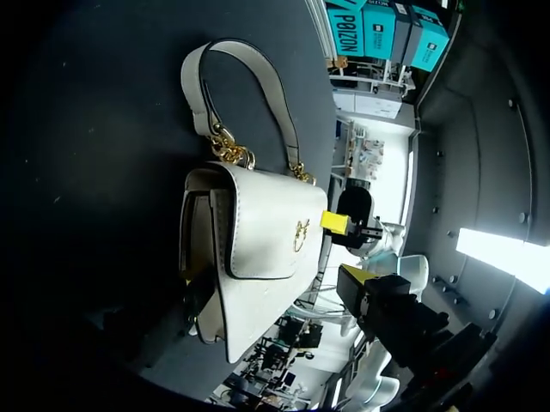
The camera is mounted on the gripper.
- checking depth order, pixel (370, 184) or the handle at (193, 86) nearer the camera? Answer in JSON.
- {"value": "handle at (193, 86)"}
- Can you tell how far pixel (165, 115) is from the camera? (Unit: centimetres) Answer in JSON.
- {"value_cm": 7.2}
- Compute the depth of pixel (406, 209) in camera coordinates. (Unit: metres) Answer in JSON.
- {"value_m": 4.220}
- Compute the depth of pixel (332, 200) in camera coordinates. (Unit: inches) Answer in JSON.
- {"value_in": 44.5}
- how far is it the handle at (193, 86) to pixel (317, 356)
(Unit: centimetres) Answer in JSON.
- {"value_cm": 739.4}
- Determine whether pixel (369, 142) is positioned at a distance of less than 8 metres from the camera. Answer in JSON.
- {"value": true}
